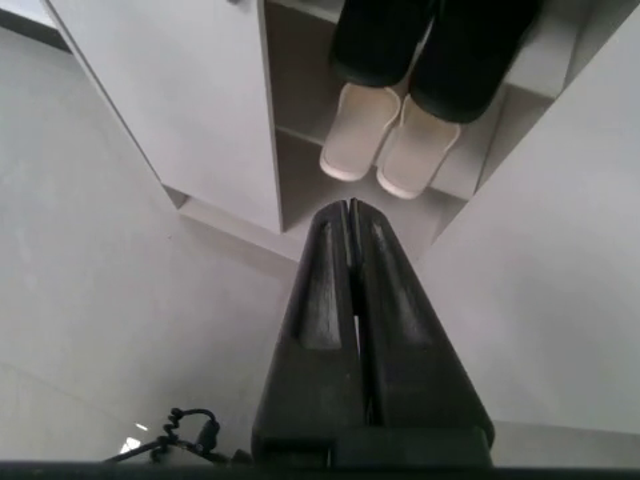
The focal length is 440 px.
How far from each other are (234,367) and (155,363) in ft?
0.493

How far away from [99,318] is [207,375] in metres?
0.246

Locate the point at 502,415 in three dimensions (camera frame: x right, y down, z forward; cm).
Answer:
(32.9, 31.8, 78.8)

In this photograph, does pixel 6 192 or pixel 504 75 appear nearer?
pixel 504 75

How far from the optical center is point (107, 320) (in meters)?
0.848

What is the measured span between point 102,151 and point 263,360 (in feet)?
1.999

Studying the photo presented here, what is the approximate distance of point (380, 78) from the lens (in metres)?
0.400

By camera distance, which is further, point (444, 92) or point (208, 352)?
point (208, 352)

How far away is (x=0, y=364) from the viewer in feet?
2.698

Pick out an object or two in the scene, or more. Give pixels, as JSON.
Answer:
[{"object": "white slippers", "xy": [387, 134]}]

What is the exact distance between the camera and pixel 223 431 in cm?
78.3

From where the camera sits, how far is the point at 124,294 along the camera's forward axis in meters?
0.871

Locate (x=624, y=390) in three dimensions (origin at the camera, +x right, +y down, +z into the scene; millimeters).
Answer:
(422, 209, 603)

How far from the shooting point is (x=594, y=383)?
620 millimetres

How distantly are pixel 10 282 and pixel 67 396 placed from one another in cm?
27.2

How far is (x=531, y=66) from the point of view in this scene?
0.384m

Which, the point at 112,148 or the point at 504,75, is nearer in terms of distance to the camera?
the point at 504,75

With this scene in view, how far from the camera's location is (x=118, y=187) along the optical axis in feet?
3.160
